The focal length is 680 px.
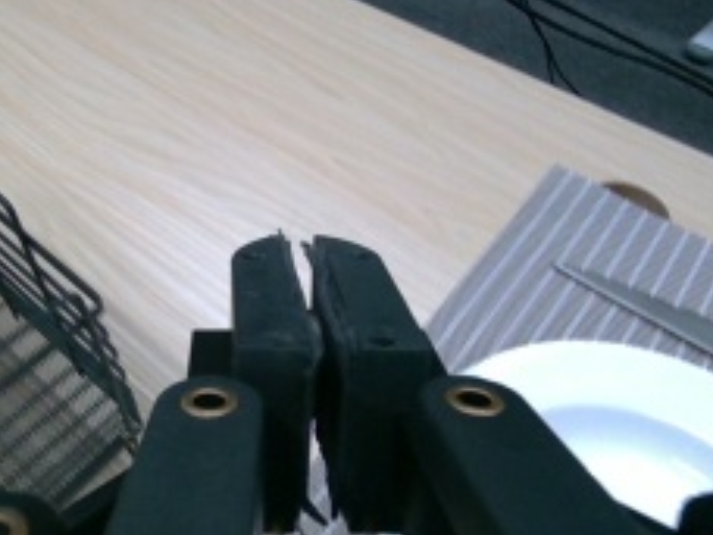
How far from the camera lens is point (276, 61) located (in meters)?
0.525

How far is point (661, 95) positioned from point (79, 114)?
137.5 cm

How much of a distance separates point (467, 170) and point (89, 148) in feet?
0.850

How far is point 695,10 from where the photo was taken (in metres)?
1.744

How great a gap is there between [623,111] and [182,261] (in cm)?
131.2

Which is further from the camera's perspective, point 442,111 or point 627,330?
point 442,111

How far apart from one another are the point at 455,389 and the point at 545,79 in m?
1.572

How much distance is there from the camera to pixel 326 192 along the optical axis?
0.446 metres

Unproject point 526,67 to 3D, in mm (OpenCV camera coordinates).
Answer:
(366, -443, 1567)

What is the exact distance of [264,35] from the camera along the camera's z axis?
544 millimetres

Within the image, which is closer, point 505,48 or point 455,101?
point 455,101

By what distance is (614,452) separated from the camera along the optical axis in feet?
1.131

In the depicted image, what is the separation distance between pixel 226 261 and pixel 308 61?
20.5 cm

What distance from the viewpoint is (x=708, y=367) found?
1.280 ft

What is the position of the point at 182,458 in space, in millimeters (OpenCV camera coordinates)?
(-16, 17, 61)

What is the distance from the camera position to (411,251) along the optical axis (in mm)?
423

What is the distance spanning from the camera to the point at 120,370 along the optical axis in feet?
0.887

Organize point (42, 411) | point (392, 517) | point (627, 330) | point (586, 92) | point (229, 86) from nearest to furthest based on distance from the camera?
1. point (392, 517)
2. point (42, 411)
3. point (627, 330)
4. point (229, 86)
5. point (586, 92)

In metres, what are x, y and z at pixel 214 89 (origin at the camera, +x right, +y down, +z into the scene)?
(-0.107, -0.134, 0.497)

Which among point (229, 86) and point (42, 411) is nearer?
point (42, 411)

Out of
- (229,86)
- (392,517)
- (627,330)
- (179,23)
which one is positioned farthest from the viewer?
(179,23)

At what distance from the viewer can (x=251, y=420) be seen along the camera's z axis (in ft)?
0.222

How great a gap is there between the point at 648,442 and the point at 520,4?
1.572 m
